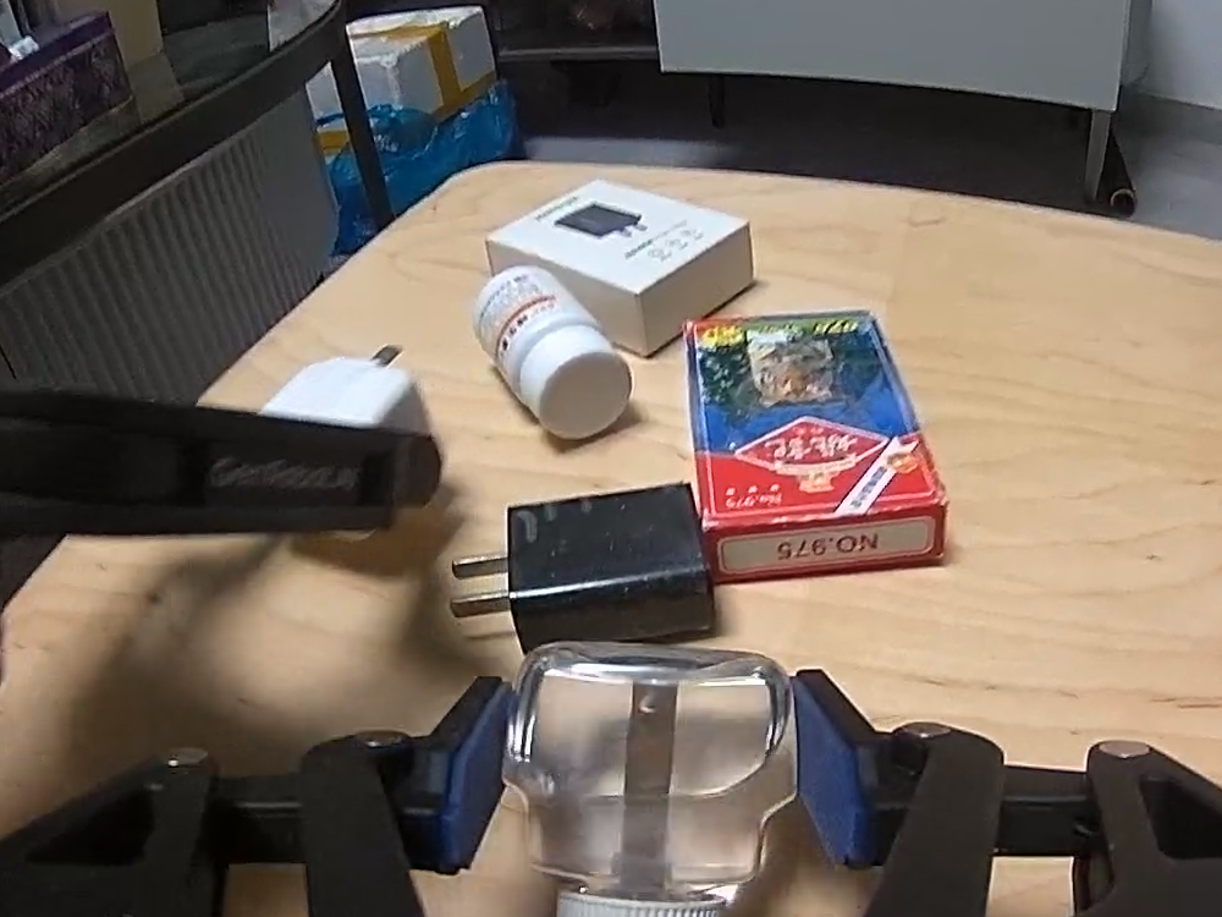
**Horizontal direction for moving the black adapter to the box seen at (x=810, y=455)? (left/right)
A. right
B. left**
A. right

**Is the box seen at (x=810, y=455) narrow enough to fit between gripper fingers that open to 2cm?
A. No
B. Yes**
A. No

